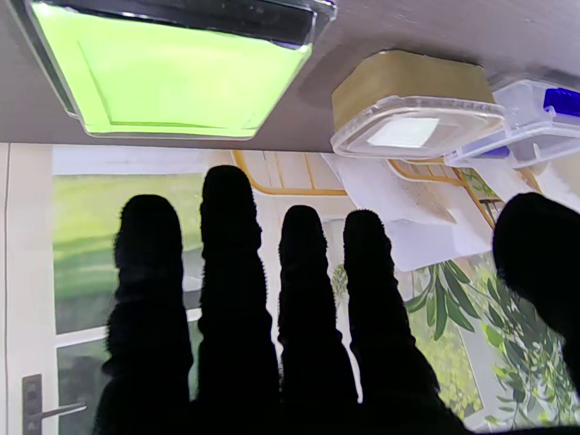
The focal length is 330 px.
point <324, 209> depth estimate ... 50.1cm.
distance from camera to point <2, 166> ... 36.4cm.
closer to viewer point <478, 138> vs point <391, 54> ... Point <391, 54>.
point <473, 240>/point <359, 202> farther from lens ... Point <473, 240>.
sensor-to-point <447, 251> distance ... 56.3cm.
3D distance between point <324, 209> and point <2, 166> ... 39.9cm.
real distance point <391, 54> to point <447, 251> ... 38.7cm.
